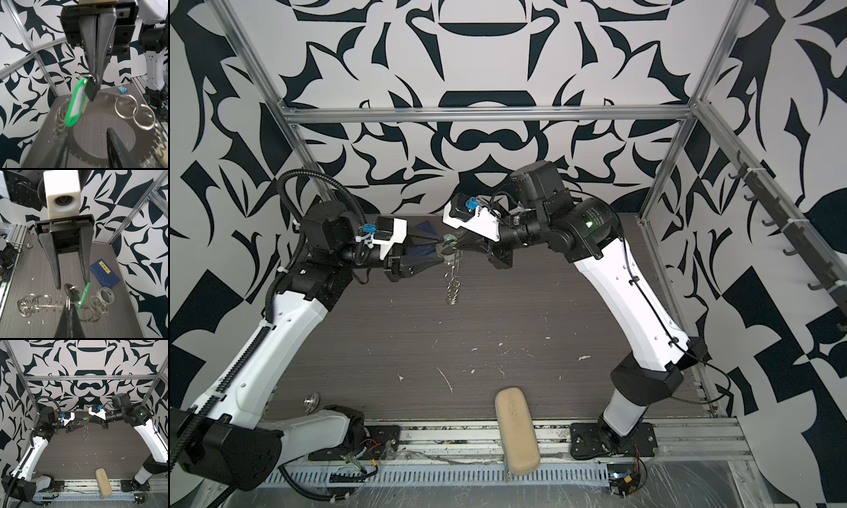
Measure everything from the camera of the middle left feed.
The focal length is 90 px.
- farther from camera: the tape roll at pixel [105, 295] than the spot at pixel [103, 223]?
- Nope.
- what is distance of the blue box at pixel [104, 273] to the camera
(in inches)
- Roughly 26.2in.
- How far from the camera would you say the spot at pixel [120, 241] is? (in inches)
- Roughly 32.9in.
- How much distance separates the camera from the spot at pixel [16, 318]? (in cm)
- Roughly 37.1cm.
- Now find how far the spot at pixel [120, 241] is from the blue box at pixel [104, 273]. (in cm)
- Roughly 32.0cm.
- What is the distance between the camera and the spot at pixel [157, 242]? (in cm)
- Roughly 58.9cm.
